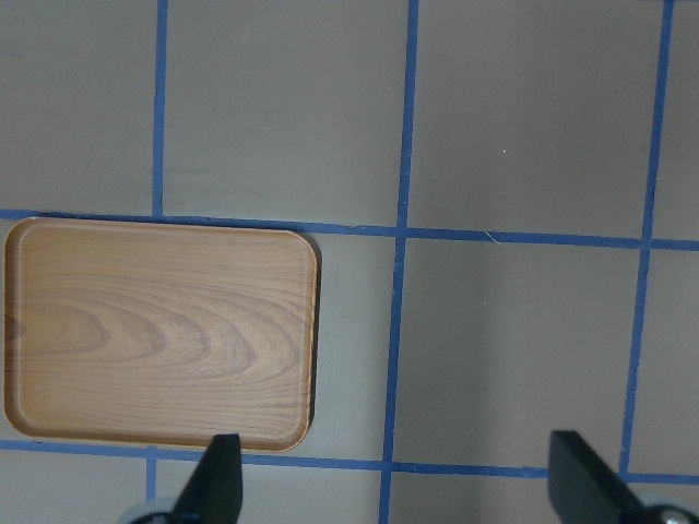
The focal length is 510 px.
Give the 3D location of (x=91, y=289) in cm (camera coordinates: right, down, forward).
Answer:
(-26.3, 2.6, 50.9)

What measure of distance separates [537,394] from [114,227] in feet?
1.503

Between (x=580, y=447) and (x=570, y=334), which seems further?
(x=570, y=334)

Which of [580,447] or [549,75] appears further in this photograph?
[549,75]

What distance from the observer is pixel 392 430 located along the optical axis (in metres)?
0.518

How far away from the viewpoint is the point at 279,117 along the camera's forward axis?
0.497 metres

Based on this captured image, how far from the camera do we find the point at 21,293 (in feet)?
1.670

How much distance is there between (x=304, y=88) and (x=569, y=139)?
264 millimetres

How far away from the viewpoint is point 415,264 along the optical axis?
506 millimetres

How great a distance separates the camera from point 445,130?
1.628ft

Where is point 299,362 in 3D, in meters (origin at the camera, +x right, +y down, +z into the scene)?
(-0.053, 0.100, 0.512)

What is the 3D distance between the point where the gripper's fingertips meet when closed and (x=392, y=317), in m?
0.351

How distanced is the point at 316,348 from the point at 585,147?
1.091 feet

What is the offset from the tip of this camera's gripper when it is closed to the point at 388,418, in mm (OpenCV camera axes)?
(24, 101, 357)

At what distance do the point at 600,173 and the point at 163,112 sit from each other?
1.422ft

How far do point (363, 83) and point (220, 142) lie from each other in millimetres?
152

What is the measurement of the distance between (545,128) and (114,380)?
0.500 metres

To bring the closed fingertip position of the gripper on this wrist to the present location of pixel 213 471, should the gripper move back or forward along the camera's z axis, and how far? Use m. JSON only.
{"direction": "back", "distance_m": 0.035}

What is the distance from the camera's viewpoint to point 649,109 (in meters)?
0.493

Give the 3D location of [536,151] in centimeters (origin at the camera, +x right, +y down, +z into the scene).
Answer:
(18.1, -11.1, 49.7)

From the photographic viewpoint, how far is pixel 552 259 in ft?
1.654

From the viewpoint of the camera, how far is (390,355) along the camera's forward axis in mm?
513

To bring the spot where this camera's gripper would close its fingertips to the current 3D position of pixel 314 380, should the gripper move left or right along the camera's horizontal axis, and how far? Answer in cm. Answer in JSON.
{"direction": "left", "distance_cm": 5.1}

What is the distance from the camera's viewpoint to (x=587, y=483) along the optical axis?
12.4cm
